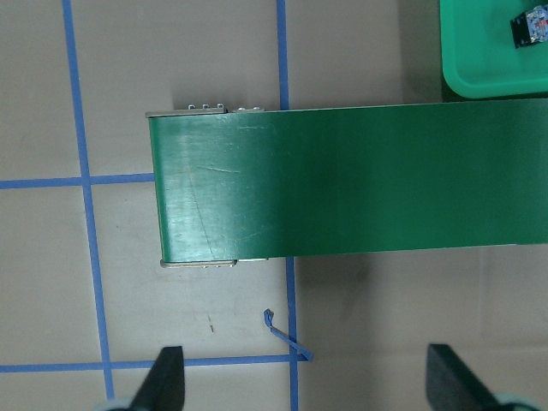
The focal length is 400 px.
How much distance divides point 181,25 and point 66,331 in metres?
0.400

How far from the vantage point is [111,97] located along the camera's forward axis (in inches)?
17.96

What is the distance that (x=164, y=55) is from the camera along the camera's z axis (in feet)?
1.477

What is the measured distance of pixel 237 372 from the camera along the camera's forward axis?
0.510m

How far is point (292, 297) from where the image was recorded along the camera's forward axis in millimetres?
495

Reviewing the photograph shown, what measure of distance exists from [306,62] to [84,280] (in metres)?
0.375

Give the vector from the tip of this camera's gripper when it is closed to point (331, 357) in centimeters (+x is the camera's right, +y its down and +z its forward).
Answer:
(5.8, 13.7, 34.8)

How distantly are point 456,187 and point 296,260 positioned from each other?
7.87 inches

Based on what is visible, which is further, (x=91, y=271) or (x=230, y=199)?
(x=91, y=271)

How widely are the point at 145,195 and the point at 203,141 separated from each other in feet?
0.416

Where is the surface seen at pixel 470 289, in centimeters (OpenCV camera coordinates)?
(24.1, 10.6, 49.6)

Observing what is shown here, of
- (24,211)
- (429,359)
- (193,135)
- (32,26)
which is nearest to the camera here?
(429,359)

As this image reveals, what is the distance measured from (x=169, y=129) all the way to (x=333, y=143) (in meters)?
0.162

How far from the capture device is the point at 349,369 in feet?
1.676

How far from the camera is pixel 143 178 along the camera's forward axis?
0.470 m

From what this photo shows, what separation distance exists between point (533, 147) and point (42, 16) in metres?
0.545

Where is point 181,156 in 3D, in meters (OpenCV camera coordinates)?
(-0.096, -0.049, 0.395)

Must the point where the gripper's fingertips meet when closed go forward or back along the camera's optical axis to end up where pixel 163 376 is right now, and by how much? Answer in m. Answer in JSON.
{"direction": "back", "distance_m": 0.039}

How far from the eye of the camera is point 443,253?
1.601 feet

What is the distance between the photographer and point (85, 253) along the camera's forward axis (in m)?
0.484

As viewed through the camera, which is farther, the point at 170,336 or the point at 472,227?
the point at 170,336

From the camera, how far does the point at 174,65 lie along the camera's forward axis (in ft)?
1.483

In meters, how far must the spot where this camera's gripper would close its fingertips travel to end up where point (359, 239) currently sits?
0.259

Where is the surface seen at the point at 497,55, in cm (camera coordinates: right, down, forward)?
(25.0, -17.1, 45.0)

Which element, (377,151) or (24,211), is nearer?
(377,151)

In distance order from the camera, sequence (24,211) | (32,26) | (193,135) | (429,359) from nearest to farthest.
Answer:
(429,359) < (193,135) < (32,26) < (24,211)

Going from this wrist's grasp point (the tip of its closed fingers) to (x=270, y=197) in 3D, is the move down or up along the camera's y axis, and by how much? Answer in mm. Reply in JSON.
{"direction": "up", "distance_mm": 66}
